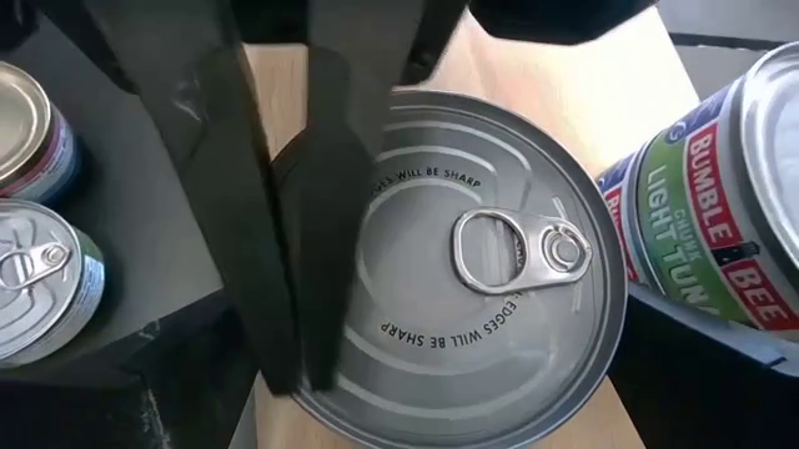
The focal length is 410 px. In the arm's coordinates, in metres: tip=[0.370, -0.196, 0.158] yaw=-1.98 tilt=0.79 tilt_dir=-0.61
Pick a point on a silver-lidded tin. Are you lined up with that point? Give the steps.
Silver-lidded tin: pixel (481, 261)
Where the gripper would land, going straight down: (436, 293)
Gap right in the image ~ 0.005 m
Gap up in the image ~ 0.003 m
Image right, in the arm's axes = (cos(yaw), sin(yaw)) = (cos(-1.98), sin(-1.98)) = (-0.398, -0.917)
Image up, in the arm's axes = (-sin(yaw), cos(yaw)) = (0.917, -0.398)
Move = gap right * image right + gap up * image up = 0.005 * (-0.398, -0.917) + 0.003 * (0.917, -0.398) = (0.001, -0.006) m
Goal = tip + move = (0.370, -0.196) + (0.001, -0.006) = (0.371, -0.202) m
Length of the move = sqrt(0.001**2 + (-0.006)**2) = 0.006 m
Lined up (within 0.02 m)? 0.006 < 0.02, so yes
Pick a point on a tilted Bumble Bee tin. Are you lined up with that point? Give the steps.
Tilted Bumble Bee tin: pixel (717, 213)
Where the gripper would land, going straight down: (436, 293)
Gap right in the image ~ 0.055 m
Gap up in the image ~ 0.012 m
Image right, in the arm's axes = (cos(yaw), sin(yaw)) = (cos(-1.98), sin(-1.98)) = (-0.398, -0.917)
Image up, in the arm's axes = (-sin(yaw), cos(yaw)) = (0.917, -0.398)
Move = gap right * image right + gap up * image up = 0.055 * (-0.398, -0.917) + 0.012 * (0.917, -0.398) = (-0.011, -0.055) m
Goal = tip + move = (0.370, -0.196) + (-0.011, -0.055) = (0.359, -0.251) m
Length of the move = sqrt((-0.011)**2 + (-0.055)**2) = 0.056 m
Lined up (within 0.02 m)? 0.056 >= 0.02, so no
